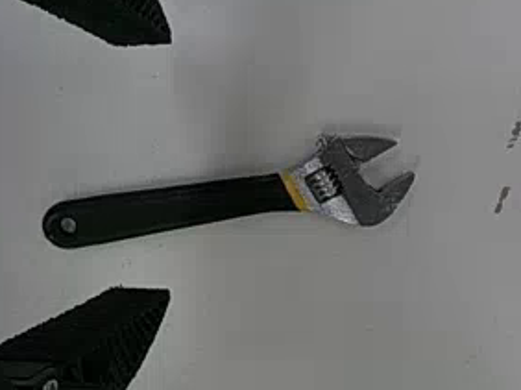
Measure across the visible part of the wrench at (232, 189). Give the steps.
Real span ≈ 18.2 cm
Opposite edges: (63, 202), (415, 176)
Span in pixels = sqrt((415 - 63)^2 + (202 - 176)^2) = 353 px
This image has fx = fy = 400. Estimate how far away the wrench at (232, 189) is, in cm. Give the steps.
Distance = focal length * real span / span in pixels = 400 * 18.2 / 353 = 20.6 cm
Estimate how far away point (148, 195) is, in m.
0.205
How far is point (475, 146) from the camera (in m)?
0.218
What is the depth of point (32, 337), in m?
0.119
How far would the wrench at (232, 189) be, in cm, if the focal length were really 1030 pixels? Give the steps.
Distance = focal length * real span / span in pixels = 1030 * 18.2 / 353 = 53.1 cm
